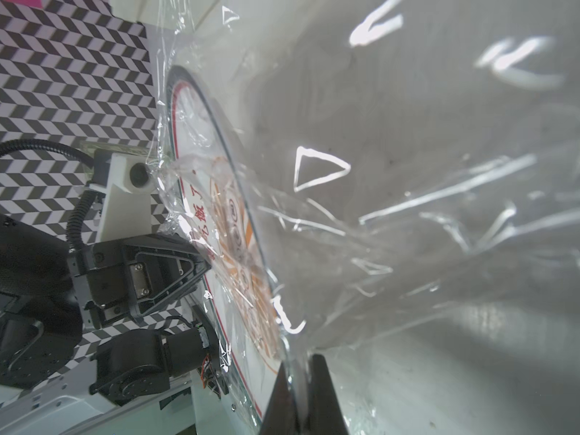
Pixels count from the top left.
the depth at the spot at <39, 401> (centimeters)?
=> 27.7 centimeters.
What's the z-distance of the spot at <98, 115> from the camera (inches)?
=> 20.5 inches.
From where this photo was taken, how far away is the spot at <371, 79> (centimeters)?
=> 8.1 centimeters.
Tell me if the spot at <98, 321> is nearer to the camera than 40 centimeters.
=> Yes.
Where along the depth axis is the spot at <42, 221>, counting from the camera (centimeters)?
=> 50.8 centimeters.
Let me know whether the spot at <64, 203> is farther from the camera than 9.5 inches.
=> Yes.
